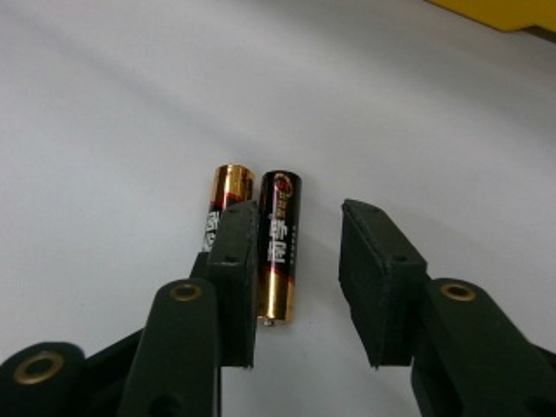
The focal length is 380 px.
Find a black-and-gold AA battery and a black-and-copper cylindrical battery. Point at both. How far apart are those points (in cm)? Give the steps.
Black-and-gold AA battery: pixel (280, 181), depth: about 12.6 cm
Black-and-copper cylindrical battery: pixel (231, 179), depth: about 12.8 cm
Difference in the image plane: about 1.6 cm
Depth difference = 12.8 - 12.6 = 0.2 cm
Total distance = sqrt(difference in the image plane^2 + depth difference^2) = sqrt(1.6^2 + 0.2^2) = 1.6 cm
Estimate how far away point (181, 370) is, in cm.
5.3
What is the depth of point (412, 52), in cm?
15.8
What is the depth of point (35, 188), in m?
0.14
